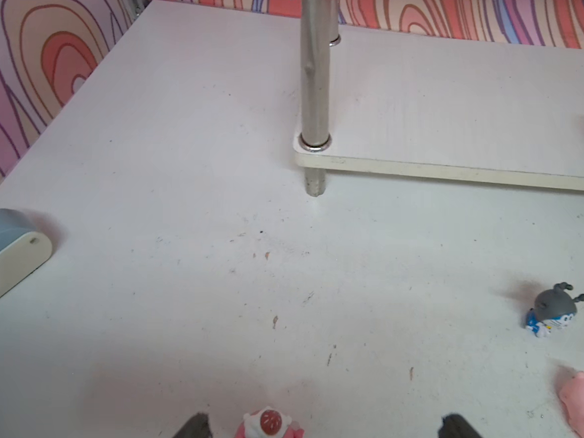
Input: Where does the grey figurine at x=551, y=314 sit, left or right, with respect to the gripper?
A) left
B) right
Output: B
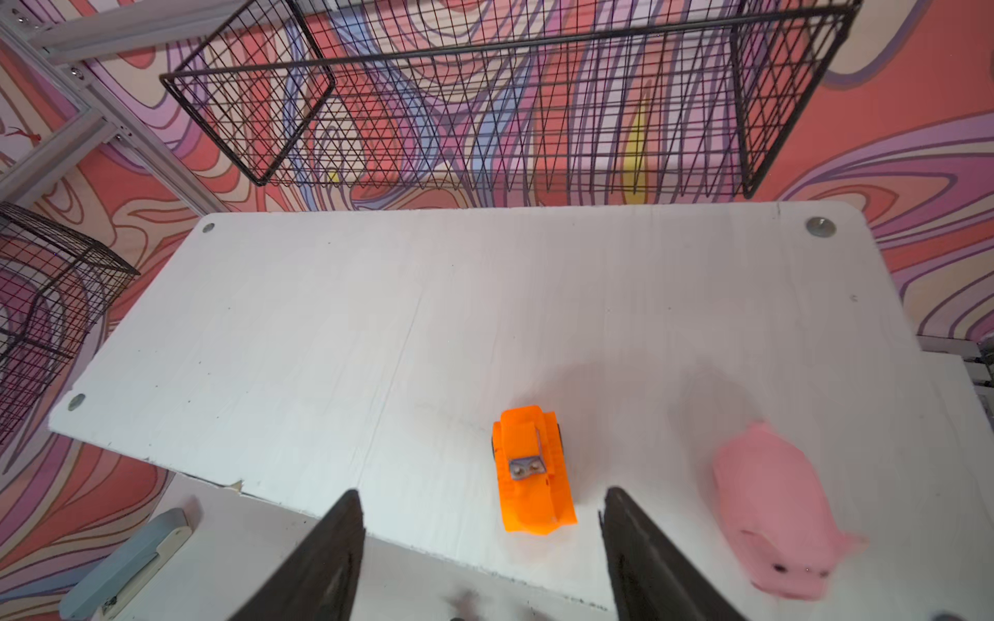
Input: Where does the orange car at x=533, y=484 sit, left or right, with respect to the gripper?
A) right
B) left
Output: A
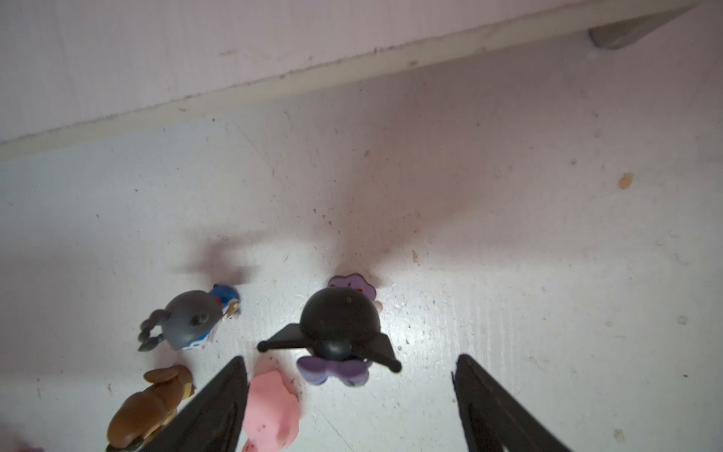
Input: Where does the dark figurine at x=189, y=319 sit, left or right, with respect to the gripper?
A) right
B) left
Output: B
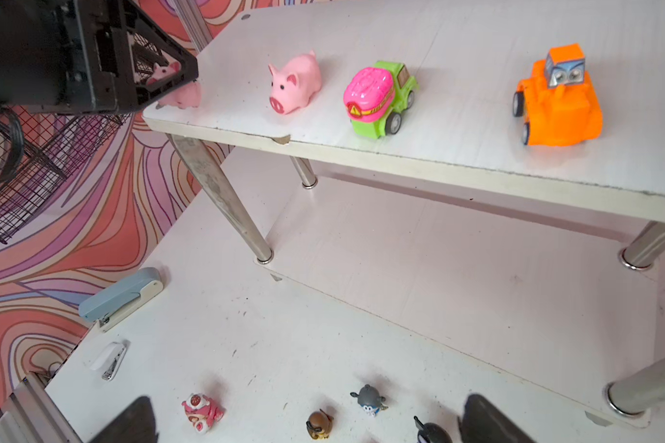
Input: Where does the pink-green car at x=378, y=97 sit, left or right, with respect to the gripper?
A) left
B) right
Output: B
